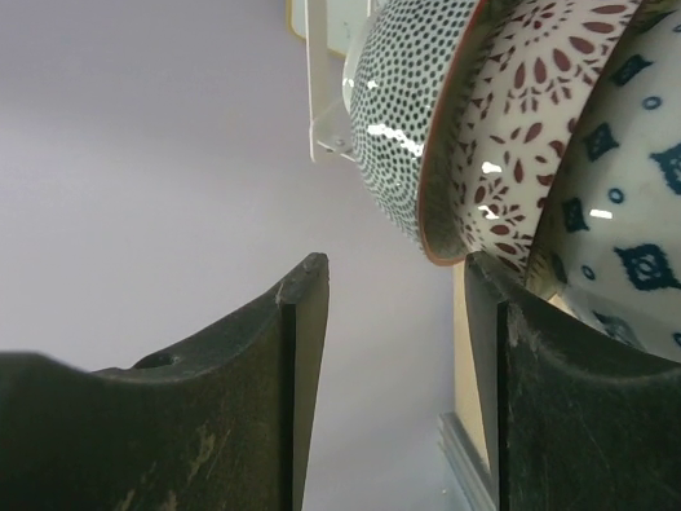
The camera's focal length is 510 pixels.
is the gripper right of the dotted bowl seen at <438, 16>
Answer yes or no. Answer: No.
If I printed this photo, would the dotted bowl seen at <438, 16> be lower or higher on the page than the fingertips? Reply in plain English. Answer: In the photo, the dotted bowl seen at <438, 16> appears higher than the fingertips.
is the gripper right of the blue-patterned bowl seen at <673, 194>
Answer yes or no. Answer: No.
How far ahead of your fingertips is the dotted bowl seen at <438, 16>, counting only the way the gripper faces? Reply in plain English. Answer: Along where the gripper points, the separation between its tips and the dotted bowl seen at <438, 16> is 0.039 meters.
